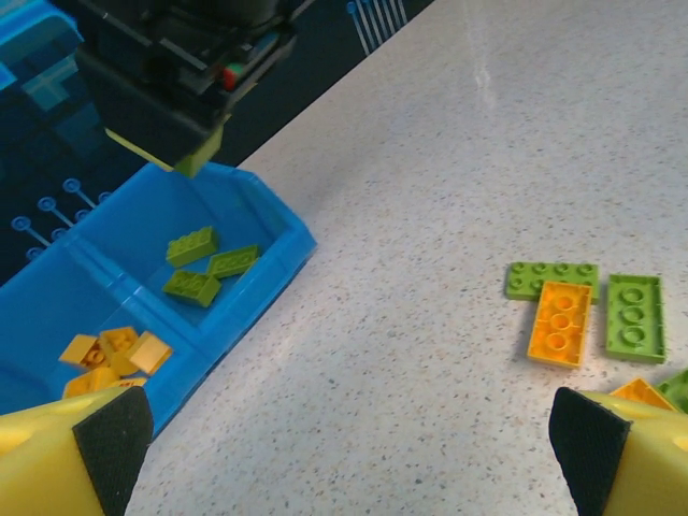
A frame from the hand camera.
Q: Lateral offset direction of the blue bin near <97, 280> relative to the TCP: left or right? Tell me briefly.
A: It's left for the blue bin near <97, 280>.
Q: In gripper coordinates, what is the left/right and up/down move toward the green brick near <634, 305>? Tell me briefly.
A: Go 195 millimetres to the right and 86 millimetres down.
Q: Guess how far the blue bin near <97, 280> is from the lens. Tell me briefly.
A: About 379 millimetres.
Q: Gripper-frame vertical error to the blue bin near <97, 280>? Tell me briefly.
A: Go 118 millimetres down.
